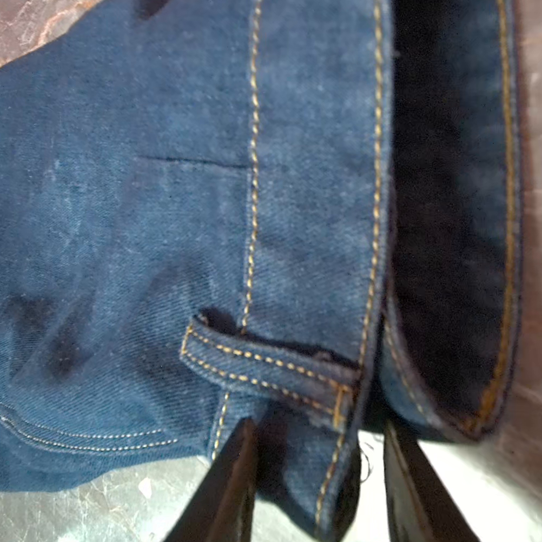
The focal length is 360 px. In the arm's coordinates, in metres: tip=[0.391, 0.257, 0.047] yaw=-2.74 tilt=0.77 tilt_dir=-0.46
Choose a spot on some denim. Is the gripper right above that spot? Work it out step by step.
Denim: pixel (160, 266)
Where the gripper would land: (317, 442)
Gap right in the image ≈ -0.064 m
Gap up in the image ≈ 0.042 m
Image right, in the arm's axes = (cos(yaw), sin(yaw)) = (cos(-2.74), sin(-2.74)) = (-0.920, -0.391)
Image up, in the arm's axes = (-sin(yaw), cos(yaw)) = (0.391, -0.920)
Move = gap right × image right + gap up × image up = -0.064 × (-0.920, -0.391) + 0.042 × (0.391, -0.920) = (0.075, -0.014) m
Goal = tip + move = (0.391, 0.257) + (0.075, -0.014) = (0.466, 0.243) m
Length of the move = √(0.075² + (-0.014)²) = 0.076 m
Lined up (within 0.02 m)? 0.076 ≥ 0.02, so no
